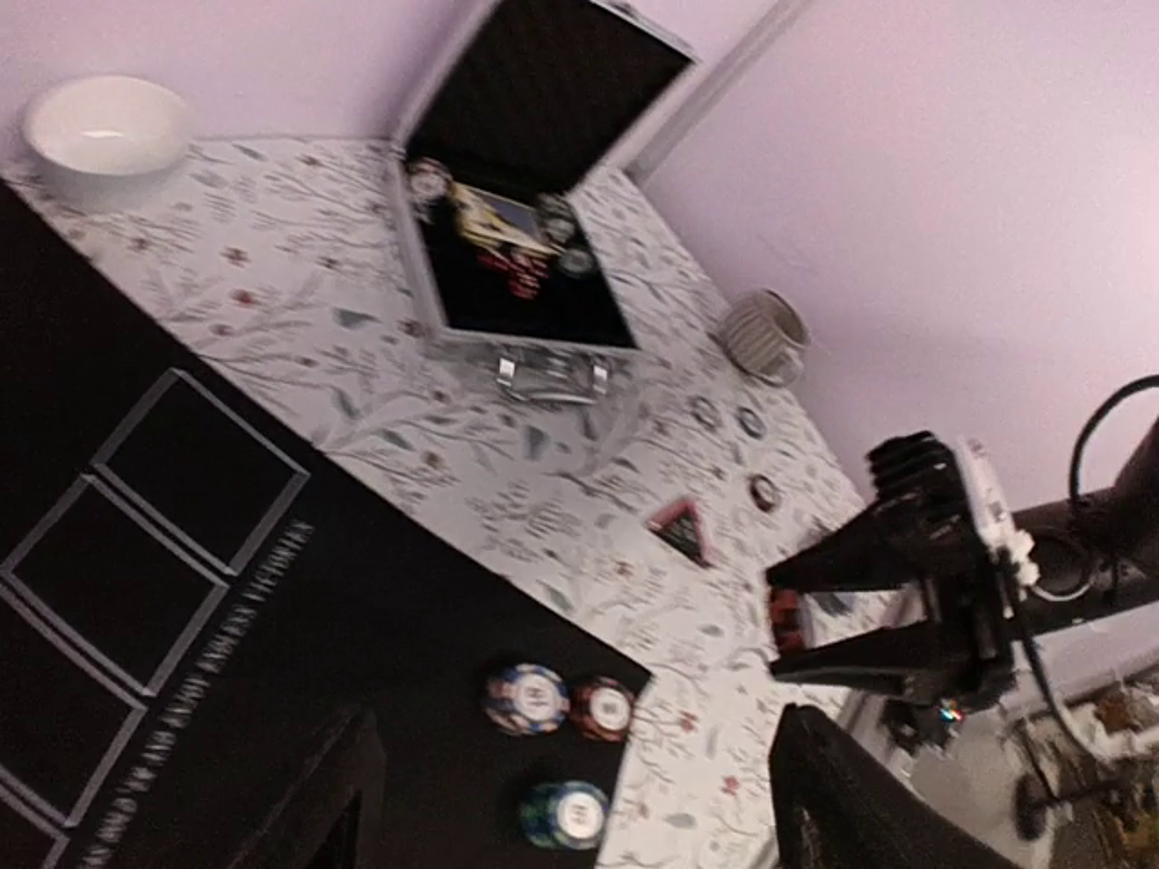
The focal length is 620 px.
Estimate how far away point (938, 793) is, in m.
0.526
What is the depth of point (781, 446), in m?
0.682
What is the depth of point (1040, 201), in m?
0.554
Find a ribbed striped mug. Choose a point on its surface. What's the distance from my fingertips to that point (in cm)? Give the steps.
Where the fingertips would meet: at (574, 739), depth ≈ 9.4 cm
Ribbed striped mug: at (763, 334), depth ≈ 67.0 cm
Ahead = object depth − fingertip depth = 67.0 − 9.4 = 57.6 cm
Right of the fingertips ≈ 21.6 cm
Down from the fingertips ≈ -15.7 cm
Total distance = √(ahead² + right² + down²) = √(57.6² + 21.6² + (-15.7)²) = 63.5 cm
